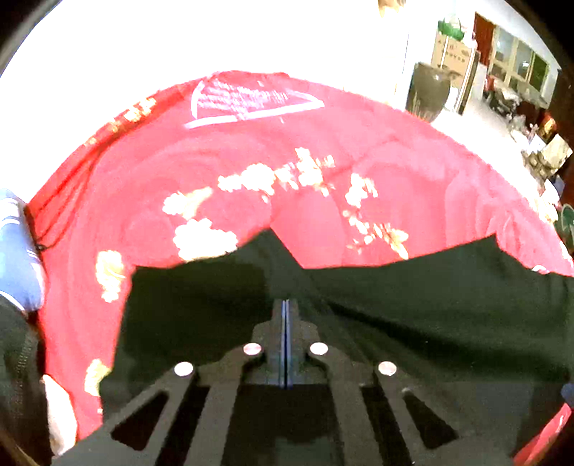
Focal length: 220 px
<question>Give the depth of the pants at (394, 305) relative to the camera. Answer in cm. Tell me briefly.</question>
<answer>The depth of the pants at (394, 305) is 12.6 centimeters.</answer>
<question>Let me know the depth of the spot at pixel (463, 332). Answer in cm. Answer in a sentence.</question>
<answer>The range from the camera to the spot at pixel (463, 332) is 10.4 centimeters.</answer>
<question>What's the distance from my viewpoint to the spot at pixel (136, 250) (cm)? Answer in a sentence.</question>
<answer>In this image, the depth of the spot at pixel (136, 250) is roughly 16.7 centimeters.</answer>
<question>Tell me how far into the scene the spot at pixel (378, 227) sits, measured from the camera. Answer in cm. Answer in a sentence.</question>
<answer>The range from the camera to the spot at pixel (378, 227) is 16.5 centimeters.</answer>
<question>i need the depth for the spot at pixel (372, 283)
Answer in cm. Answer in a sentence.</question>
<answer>The spot at pixel (372, 283) appears at a camera distance of 13.6 centimeters.</answer>
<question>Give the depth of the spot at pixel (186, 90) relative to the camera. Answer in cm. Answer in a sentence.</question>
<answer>The spot at pixel (186, 90) is at a depth of 28.1 centimeters.</answer>
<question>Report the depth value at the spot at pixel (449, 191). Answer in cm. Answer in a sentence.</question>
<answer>Seen from the camera, the spot at pixel (449, 191) lies at a depth of 18.0 centimeters.</answer>
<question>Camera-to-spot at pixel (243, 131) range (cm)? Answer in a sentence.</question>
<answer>The spot at pixel (243, 131) is at a depth of 23.9 centimeters.</answer>
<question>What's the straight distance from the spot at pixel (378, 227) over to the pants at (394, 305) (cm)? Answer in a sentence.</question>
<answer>The actual distance between the spot at pixel (378, 227) and the pants at (394, 305) is close to 6.6 centimeters.</answer>
